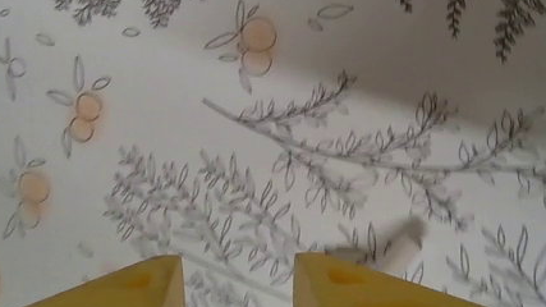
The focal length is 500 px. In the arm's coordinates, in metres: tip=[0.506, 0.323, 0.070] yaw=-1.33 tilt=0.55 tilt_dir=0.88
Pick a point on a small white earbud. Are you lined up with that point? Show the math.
Small white earbud: at (403, 243)
Spot straight below the gripper: (298, 210)
Offset right in the picture ~ 0.028 m
Offset up in the picture ~ -0.007 m
Picture right, in the arm's axes = (cos(yaw), sin(yaw)) = (cos(-1.33), sin(-1.33)) = (0.238, -0.971)
Picture up, in the arm's axes = (-sin(yaw), cos(yaw)) = (0.971, 0.238)
Move = offset right * picture right + offset up * picture up = 0.028 * (0.238, -0.971) + (-0.007) * (0.971, 0.238) = (0.000, -0.029) m
New position = tip + move = (0.506, 0.323) + (0.000, -0.029) = (0.506, 0.294) m
Length of the move = sqrt(0.000**2 + (-0.029)**2) = 0.029 m
Lined up (within 0.02 m)? 0.029 >= 0.02, so no
